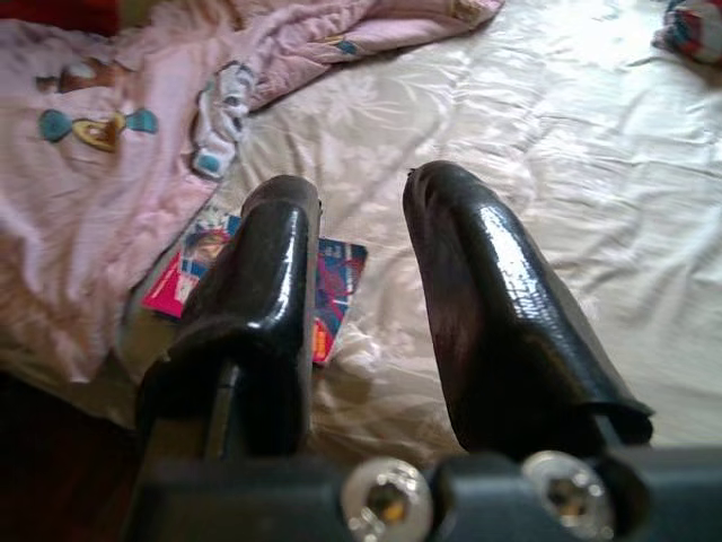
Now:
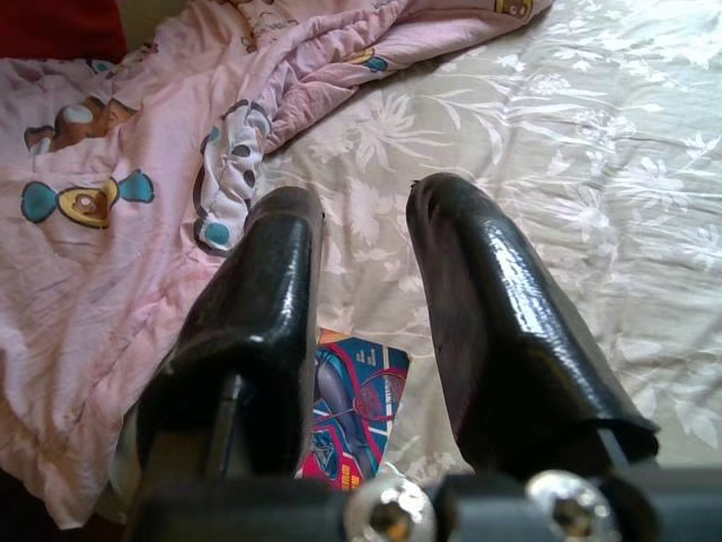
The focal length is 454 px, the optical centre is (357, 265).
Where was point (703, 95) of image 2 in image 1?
[608, 90]
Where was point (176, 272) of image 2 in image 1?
[173, 190]
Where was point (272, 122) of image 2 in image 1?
[257, 85]
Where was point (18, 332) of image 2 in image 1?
[35, 229]
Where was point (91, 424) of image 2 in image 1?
[101, 296]
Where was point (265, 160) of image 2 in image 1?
[250, 116]
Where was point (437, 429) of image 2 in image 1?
[387, 306]
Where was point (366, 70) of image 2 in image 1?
[338, 51]
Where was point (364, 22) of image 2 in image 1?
[337, 14]
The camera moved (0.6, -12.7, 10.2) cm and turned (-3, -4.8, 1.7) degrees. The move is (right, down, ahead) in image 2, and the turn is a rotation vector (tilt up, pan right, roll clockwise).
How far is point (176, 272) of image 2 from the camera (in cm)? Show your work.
In image 1: (173, 190)
Lens distortion: small
With the camera's turn undone = (173, 190) rotated by (3, 4.8, -1.7) degrees = (212, 173)
Disparity in y = 173 − 272 = -99 px
Pixels from centre = 173 − 265 = -92 px
Depth = (focal length × move down − pixels from centre × move ahead) / disparity = (454 × (-12.7) − (-92) × 10.2) / (-99) = (-5765.8 − (-938.4)) / (-99) = -4827.4 / (-99) = 48.8 cm
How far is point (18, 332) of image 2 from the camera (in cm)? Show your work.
In image 1: (35, 229)
Lens distortion: small
With the camera's turn undone = (35, 229) rotated by (3, 4.8, -1.7) degrees = (87, 216)
Disparity in y = 216 − 332 = -116 px
Pixels from centre = 216 − 265 = -49 px
Depth = (focal length × move down − pixels from centre × move ahead) / disparity = (454 × (-12.7) − (-49) × 10.2) / (-116) = (-5765.8 − (-499.8)) / (-116) = -5266 / (-116) = 45.4 cm
